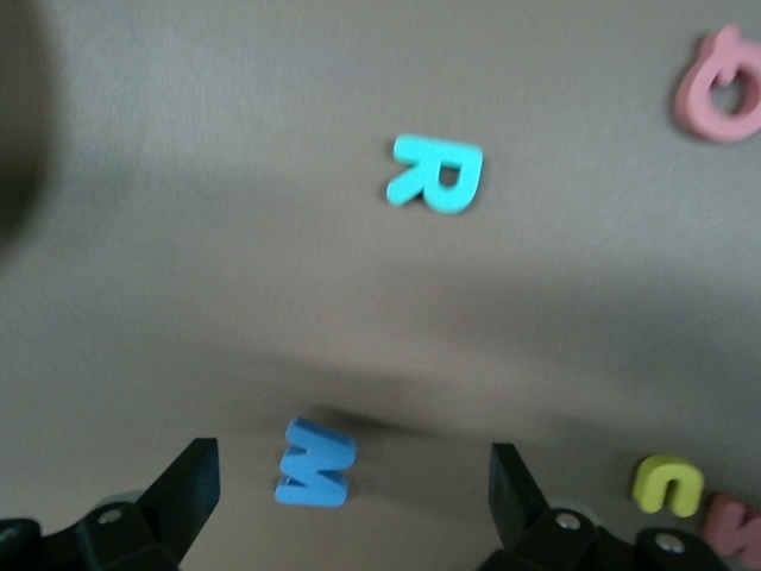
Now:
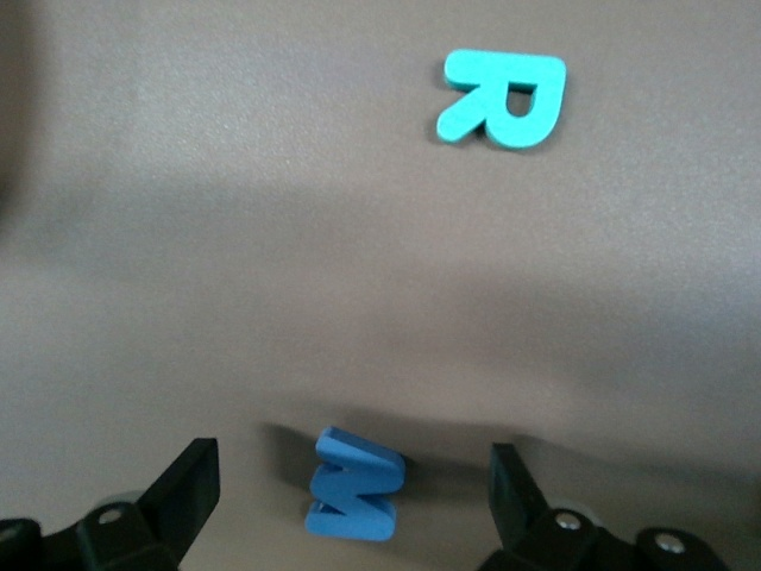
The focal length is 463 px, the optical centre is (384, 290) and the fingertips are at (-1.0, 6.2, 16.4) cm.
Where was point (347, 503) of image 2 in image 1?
[310, 478]
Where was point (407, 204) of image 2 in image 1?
[363, 247]
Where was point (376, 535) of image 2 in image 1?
[331, 503]
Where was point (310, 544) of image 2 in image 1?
[278, 511]
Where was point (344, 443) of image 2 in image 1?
[309, 431]
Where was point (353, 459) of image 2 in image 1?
[316, 444]
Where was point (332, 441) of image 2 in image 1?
[299, 430]
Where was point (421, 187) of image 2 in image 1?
[374, 234]
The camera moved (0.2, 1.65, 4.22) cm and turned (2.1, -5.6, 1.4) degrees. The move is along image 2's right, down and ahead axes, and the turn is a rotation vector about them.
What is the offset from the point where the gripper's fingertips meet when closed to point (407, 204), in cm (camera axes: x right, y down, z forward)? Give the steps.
Match in image 1: (363, 247)
Lens distortion: small
Without the rotation = (363, 247) rotated by (-2.1, 5.6, -1.4) degrees = (407, 264)
Shift in y = 264 - 204 = 60 px
Pixels from centre = 264 - 290 = -26 px
Depth = (focal length * move down - pixels from centre * move ahead) / shift = (463 * 1.65 - (-26) * 4.22) / 60 = (763.95 - (-109.72)) / 60 = 873.67 / 60 = 14.6 cm
Right of the camera = (x - centre x) * depth / focal length = (407 - 384) * 14.6 / 463 = 0.7 cm
Down from the camera = (y - centre y) * depth / focal length = (204 - 290) * 14.6 / 463 = -2.7 cm
From the fingertips = (right, down, depth) - fingertips = (0.7, -2.7, 14.6) - (-1.0, 6.2, 16.4) = (1.7, -8.9, -1.8) cm
If I closed now, would that point be between the fingertips? no
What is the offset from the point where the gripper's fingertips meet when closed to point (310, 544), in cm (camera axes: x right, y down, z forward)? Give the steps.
Match in image 1: (278, 511)
Lens distortion: small
Without the rotation = (278, 511) rotated by (-2.1, 5.6, -1.4) degrees = (329, 530)
Shift in x = 329 - 310 = 19 px
Pixels from centre = 329 - 384 = -55 px
Depth = (focal length * move right - pixels from centre * move ahead) / shift = (463 * 0.2 - (-55) * 4.22) / 19 = (92.6 - (-232.1)) / 19 = 324.7 / 19 = 17.1 cm
Right of the camera = (x - centre x) * depth / focal length = (310 - 384) * 17.1 / 463 = -2.7 cm
Down from the camera = (y - centre y) * depth / focal length = (544 - 290) * 17.1 / 463 = 9.4 cm
From the fingertips = (right, down, depth) - fingertips = (-2.7, 9.4, 17.1) - (-1.0, 6.2, 16.4) = (-1.7, 3.2, 0.7) cm
If I closed now, would that point be between the fingertips? no
